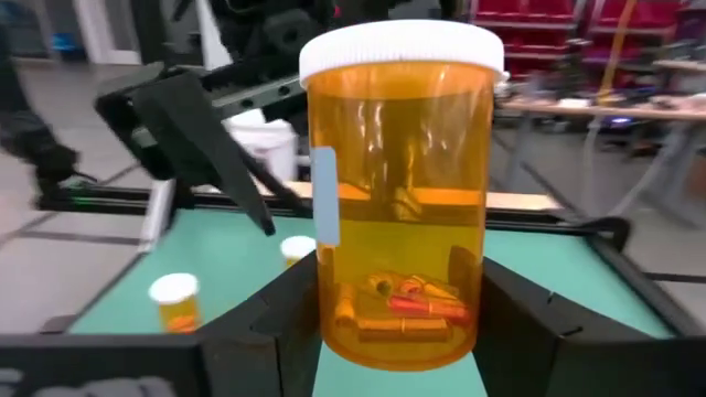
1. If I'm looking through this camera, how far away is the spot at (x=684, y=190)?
2.885 metres.
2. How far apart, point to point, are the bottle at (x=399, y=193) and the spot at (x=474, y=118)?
0.022 metres.
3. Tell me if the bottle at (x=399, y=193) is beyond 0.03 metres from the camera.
Yes.
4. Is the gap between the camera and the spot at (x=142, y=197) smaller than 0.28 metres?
No.
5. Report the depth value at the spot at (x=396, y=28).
0.066 metres.
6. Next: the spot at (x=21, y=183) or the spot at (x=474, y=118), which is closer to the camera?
The spot at (x=474, y=118).
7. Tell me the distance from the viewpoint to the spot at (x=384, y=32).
0.066 metres.
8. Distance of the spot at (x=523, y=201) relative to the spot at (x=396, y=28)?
0.765 metres.
